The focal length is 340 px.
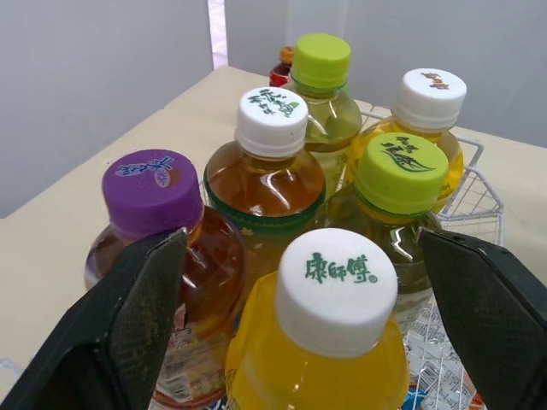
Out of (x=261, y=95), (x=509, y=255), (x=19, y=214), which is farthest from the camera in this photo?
(x=19, y=214)

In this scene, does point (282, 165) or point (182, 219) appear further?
point (282, 165)

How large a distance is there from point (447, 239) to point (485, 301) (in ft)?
0.066

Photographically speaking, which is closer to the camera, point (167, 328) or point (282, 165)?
point (167, 328)

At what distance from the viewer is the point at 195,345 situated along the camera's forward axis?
0.457 ft

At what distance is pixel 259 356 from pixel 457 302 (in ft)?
0.185

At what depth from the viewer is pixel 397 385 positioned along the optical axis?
0.100 metres

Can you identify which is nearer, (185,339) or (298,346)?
(298,346)

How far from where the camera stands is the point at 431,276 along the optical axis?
95 mm

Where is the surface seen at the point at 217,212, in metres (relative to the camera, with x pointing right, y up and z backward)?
(-0.026, -0.003, -0.152)

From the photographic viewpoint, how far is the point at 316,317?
0.240ft

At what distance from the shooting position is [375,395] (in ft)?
0.310

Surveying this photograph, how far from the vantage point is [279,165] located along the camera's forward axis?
0.165m

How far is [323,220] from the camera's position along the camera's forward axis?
0.163 m

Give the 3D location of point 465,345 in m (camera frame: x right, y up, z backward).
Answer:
(0.045, -0.033, -0.079)

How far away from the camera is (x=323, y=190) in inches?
7.09

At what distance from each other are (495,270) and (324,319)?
0.122ft

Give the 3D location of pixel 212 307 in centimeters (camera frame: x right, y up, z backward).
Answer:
(-2.5, -4.0, -13.4)

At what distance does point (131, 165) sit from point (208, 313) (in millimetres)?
64

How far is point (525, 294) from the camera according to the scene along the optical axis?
62 millimetres

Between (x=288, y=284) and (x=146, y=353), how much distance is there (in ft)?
0.111

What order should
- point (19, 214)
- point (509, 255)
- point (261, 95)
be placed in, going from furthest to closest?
point (19, 214), point (261, 95), point (509, 255)
